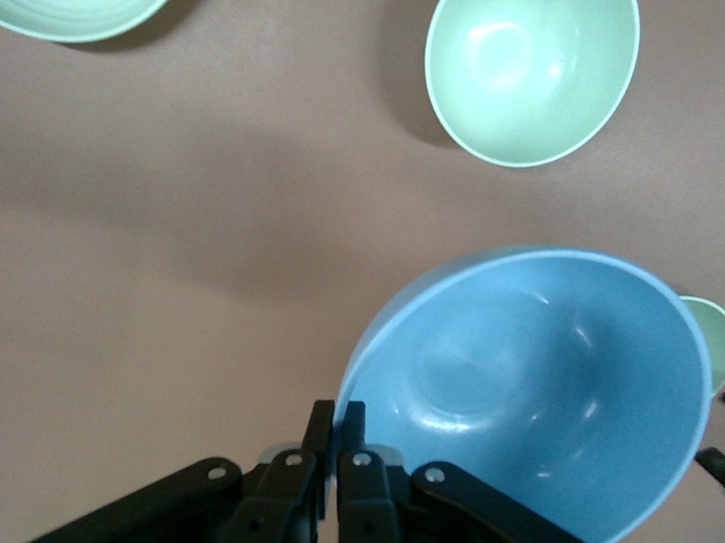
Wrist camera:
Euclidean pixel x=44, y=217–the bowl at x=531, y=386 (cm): 38
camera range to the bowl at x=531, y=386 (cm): 19
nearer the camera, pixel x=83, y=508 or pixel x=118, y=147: pixel x=118, y=147
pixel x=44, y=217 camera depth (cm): 35
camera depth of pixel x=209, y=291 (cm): 38
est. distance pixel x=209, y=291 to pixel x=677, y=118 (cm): 41
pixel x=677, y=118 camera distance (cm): 34
